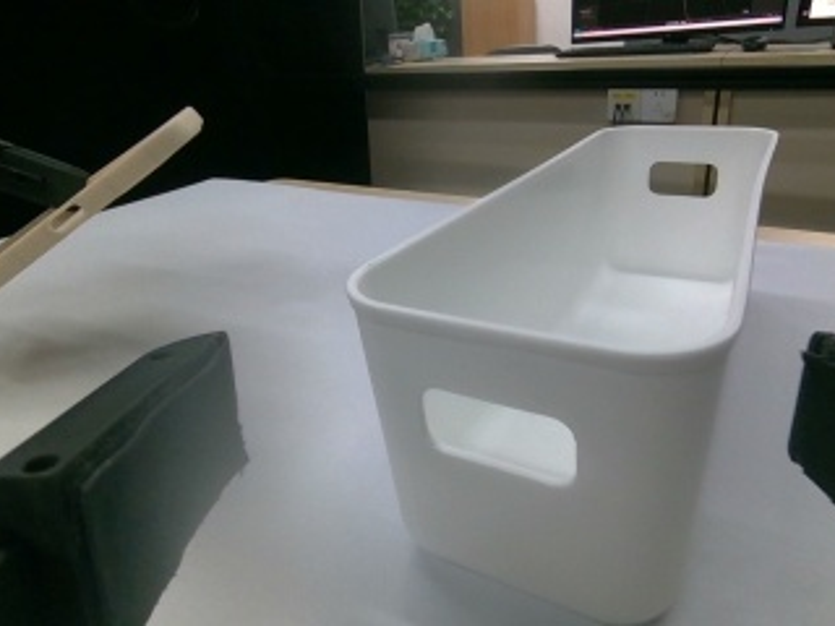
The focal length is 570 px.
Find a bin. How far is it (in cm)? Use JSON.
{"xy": [562, 392], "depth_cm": 12.4}
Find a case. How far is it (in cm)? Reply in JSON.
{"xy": [66, 217], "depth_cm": 28.4}
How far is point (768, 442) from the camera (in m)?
0.234
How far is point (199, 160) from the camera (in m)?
1.663
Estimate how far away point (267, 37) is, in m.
1.504
